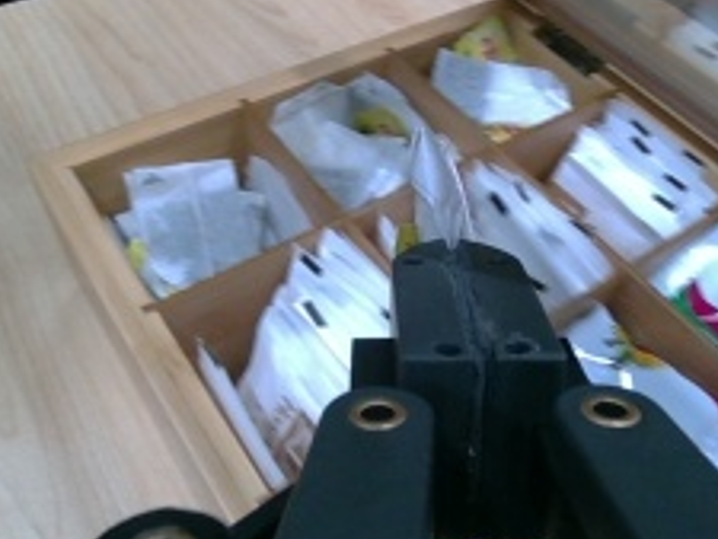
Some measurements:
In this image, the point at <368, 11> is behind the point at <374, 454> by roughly 15 inches.
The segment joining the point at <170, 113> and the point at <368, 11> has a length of 9 inches.
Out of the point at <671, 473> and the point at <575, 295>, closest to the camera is the point at <671, 473>.
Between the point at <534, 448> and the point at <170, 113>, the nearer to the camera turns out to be the point at <534, 448>.
